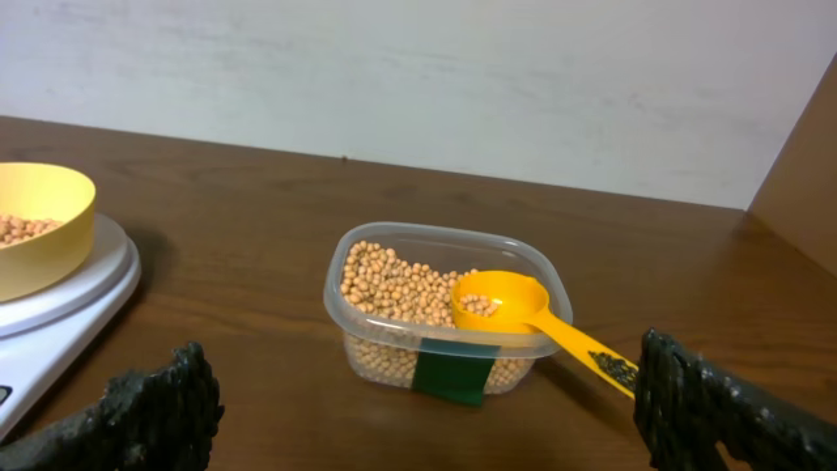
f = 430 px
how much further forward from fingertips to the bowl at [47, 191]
21.7 centimetres.

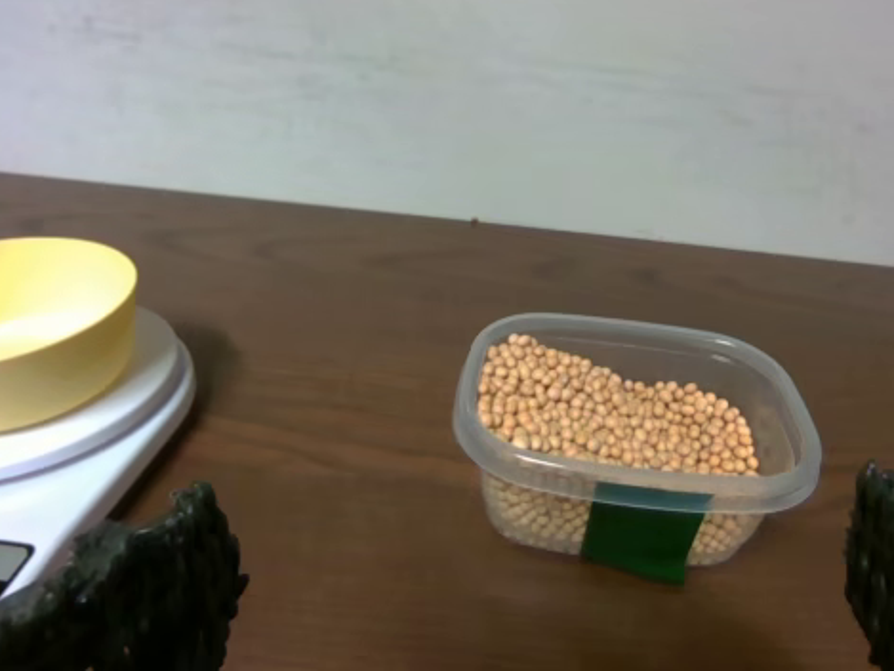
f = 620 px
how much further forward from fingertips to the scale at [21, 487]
13.8 centimetres.

